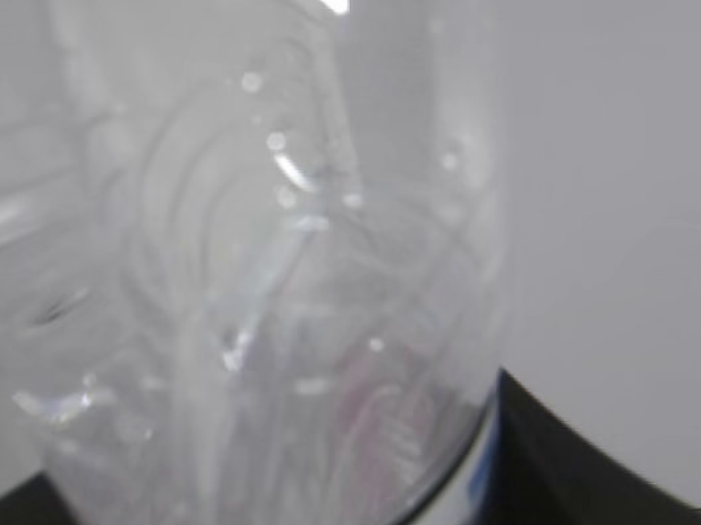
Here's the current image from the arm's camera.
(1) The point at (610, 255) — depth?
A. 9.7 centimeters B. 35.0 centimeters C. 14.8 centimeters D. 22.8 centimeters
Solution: B.
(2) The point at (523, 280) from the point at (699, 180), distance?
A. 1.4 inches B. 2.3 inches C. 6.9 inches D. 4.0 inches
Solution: D.
